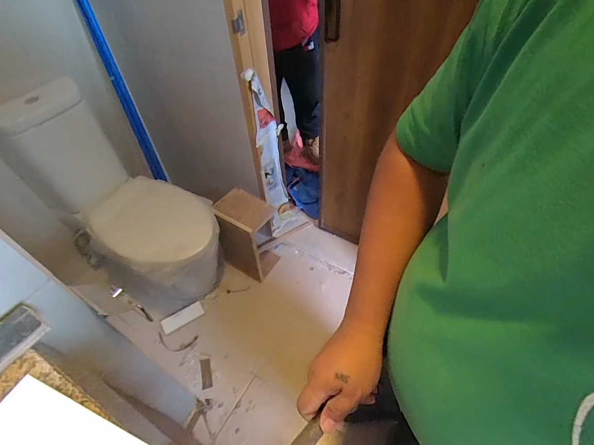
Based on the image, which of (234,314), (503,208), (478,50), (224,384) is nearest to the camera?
(503,208)

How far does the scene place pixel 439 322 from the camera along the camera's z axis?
10.07 inches

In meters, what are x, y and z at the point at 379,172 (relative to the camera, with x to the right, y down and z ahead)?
(0.103, -0.063, 0.398)

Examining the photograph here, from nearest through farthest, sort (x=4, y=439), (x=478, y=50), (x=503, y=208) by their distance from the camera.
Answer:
(x=503, y=208), (x=478, y=50), (x=4, y=439)

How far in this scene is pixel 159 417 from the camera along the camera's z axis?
3.215 ft

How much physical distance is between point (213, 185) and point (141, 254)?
0.728m

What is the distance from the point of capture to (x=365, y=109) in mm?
1083

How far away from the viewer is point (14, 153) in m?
1.167

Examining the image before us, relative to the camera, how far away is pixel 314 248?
165.1 cm

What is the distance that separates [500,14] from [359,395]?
0.356 metres

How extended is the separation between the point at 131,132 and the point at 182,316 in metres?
0.854

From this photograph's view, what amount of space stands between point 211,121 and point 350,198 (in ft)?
2.384

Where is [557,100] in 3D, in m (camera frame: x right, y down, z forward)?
(0.135, -0.063, 0.165)

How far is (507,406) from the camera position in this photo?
0.198 metres

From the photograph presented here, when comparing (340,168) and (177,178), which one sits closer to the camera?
(340,168)

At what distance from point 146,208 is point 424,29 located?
3.708ft

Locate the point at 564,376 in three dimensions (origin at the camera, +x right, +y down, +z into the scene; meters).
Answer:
(0.143, 0.082, 0.169)

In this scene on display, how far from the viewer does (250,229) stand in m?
1.271

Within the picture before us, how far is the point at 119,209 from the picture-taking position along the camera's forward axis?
1.240m

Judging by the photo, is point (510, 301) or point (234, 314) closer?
point (510, 301)

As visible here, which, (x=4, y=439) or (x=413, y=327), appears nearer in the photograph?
(x=413, y=327)

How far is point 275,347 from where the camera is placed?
1371 mm

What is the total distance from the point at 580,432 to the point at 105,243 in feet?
4.336
